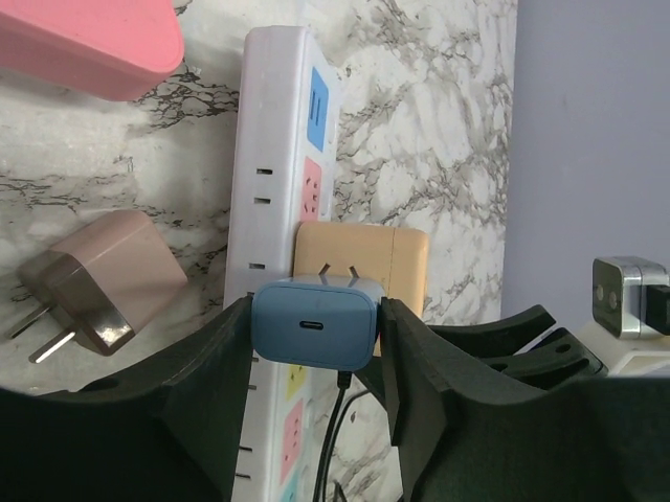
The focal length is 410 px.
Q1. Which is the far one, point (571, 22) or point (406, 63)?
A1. Point (571, 22)

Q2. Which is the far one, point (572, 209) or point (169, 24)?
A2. Point (572, 209)

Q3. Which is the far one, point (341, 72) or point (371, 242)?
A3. Point (341, 72)

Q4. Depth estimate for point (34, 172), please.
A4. 6 inches

